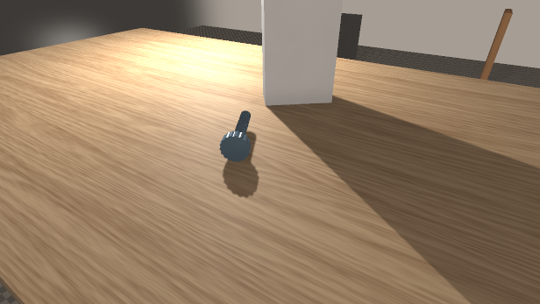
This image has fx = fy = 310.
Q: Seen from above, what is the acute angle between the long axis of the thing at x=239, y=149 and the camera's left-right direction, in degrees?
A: 86
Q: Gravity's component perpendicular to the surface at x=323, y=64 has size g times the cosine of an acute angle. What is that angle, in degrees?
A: 90
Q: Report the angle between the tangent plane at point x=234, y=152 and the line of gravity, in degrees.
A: 0
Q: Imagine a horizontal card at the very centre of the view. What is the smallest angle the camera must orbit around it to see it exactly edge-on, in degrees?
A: 32
